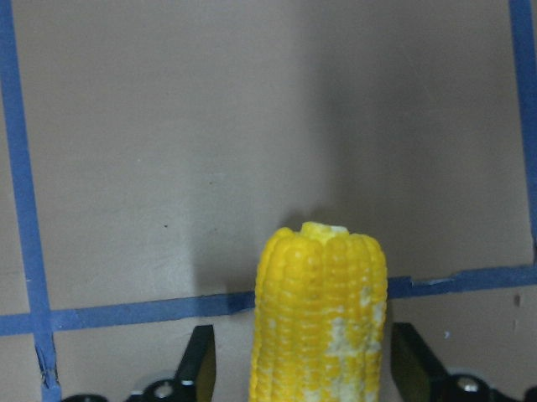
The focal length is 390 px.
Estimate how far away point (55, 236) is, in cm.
18.4
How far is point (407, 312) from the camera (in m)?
0.180
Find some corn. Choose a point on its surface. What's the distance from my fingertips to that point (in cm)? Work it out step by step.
Where the fingertips would meet: at (300, 341), depth ≈ 16.0 cm
Corn: at (321, 284), depth ≈ 13.7 cm
Forward = object depth − fingertip depth = 13.7 − 16.0 = -2.3 cm
Right of the fingertips ≈ 0.5 cm
Down from the fingertips ≈ -2.9 cm
Total distance = √(forward² + right² + down²) = √((-2.3)² + 0.5² + (-2.9)²) = 3.7 cm
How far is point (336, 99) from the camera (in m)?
0.179
